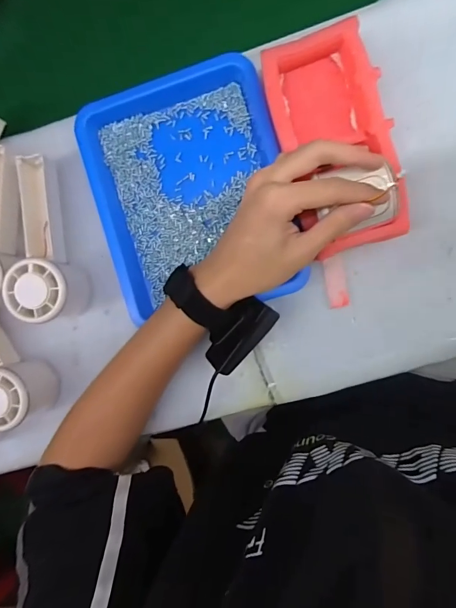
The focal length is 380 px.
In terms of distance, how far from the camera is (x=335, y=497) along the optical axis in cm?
28.5

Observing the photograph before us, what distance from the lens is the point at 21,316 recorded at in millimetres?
340

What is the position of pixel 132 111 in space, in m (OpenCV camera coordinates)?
(-0.092, -0.184, 0.368)

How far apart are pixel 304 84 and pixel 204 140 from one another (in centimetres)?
10.3

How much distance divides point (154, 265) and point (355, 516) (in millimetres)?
274

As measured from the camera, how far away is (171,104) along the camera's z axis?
1.207 ft

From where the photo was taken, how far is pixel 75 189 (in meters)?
0.387

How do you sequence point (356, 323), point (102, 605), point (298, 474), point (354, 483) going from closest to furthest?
point (102, 605)
point (354, 483)
point (298, 474)
point (356, 323)

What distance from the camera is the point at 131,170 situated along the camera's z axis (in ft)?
1.231

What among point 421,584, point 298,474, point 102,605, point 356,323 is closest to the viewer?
point 421,584

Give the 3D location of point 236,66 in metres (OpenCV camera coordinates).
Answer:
(0.008, -0.211, 0.339)

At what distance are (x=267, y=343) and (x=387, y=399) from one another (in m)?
0.227

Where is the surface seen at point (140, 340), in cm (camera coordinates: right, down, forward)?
(-7.5, 3.1, 32.7)

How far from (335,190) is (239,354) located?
0.151 metres

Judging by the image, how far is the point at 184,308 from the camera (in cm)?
30.0

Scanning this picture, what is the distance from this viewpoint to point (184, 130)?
0.368 metres

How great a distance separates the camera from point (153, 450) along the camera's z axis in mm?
991

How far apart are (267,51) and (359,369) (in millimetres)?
294

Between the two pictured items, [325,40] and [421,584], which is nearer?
[421,584]

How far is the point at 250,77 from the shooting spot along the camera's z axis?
340 mm

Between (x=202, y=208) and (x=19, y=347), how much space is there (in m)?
0.234

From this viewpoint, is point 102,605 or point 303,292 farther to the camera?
point 303,292

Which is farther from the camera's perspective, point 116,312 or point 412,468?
point 116,312
